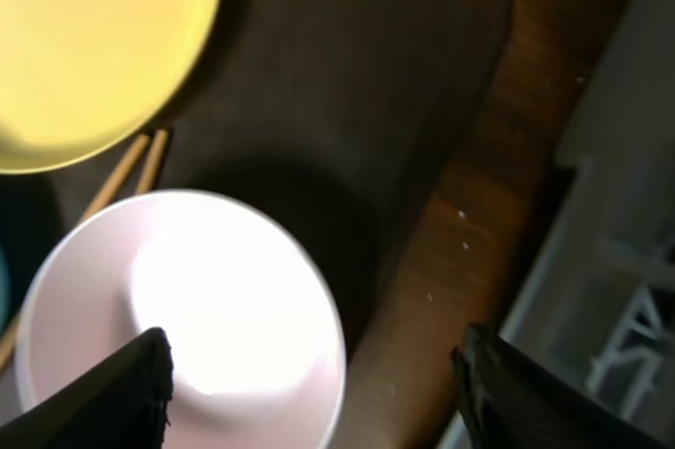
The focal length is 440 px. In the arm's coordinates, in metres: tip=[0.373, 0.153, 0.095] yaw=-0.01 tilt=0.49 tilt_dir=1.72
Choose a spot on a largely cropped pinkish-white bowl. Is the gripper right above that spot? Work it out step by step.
Largely cropped pinkish-white bowl: at (180, 262)
Spot straight below the gripper: (320, 314)
Gap right in the picture ≈ -0.063 m
Gap up in the picture ≈ 0.015 m
Picture right, in the arm's axes = (cos(yaw), sin(yaw)) = (cos(-0.01), sin(-0.01)) = (1.000, -0.010)
Picture up, in the arm's axes = (-sin(yaw), cos(yaw)) = (0.010, 1.000)
Move = gap right × picture right + gap up × picture up = -0.063 × (1.000, -0.010) + 0.015 × (0.010, 1.000) = (-0.063, 0.016) m
Target = tip + move = (0.373, 0.153) + (-0.063, 0.016) = (0.310, 0.169) m
Distance to move = √((-0.063)² + 0.016²) = 0.065 m
Lined up (within 0.02 m)? 0.065 ≥ 0.02, so no
